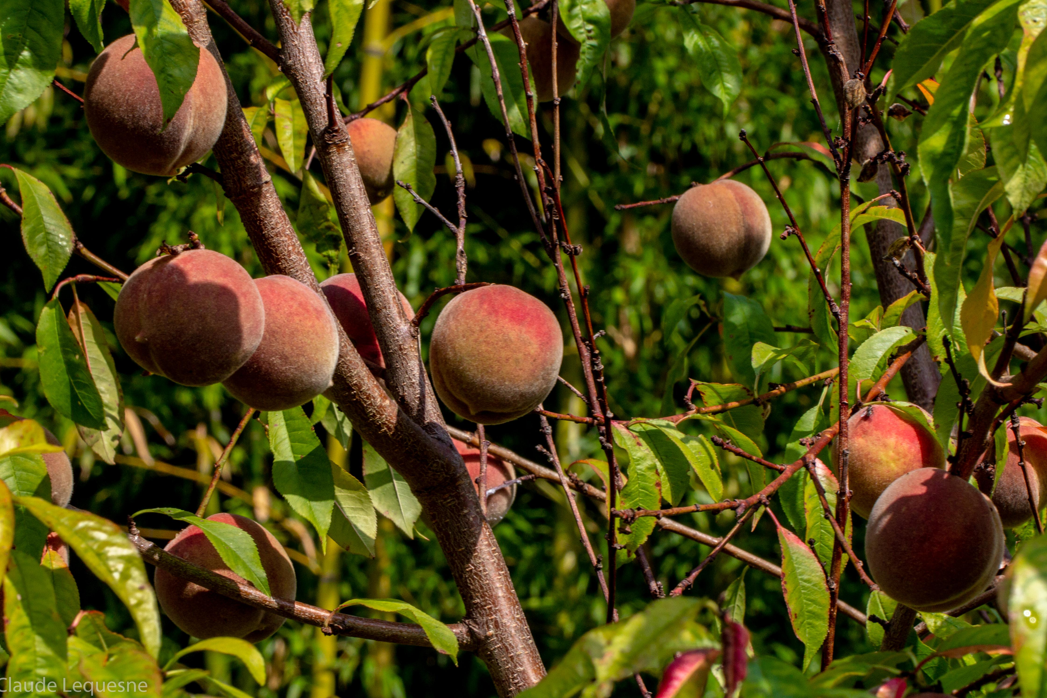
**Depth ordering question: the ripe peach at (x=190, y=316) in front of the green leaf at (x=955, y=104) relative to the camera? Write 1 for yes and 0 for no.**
0

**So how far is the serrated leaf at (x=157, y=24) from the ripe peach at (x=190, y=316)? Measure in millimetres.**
Roughly 140 millimetres in a straight line.

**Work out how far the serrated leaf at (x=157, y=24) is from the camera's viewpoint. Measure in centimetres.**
It's about 63 centimetres away.

